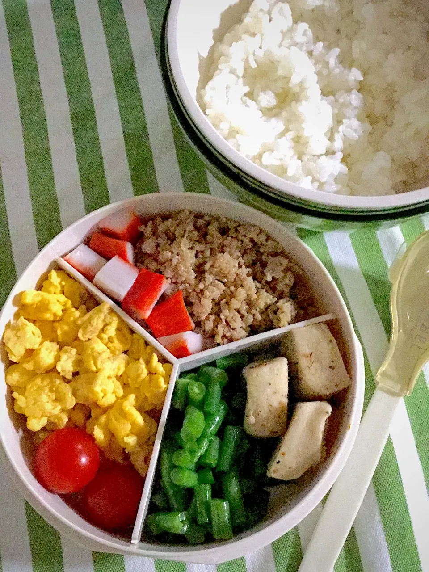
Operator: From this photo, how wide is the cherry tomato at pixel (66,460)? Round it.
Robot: 0.02 m.
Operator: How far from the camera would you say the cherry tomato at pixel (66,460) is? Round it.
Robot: 0.24 m.
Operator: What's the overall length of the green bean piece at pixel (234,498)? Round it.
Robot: 0.02 m.
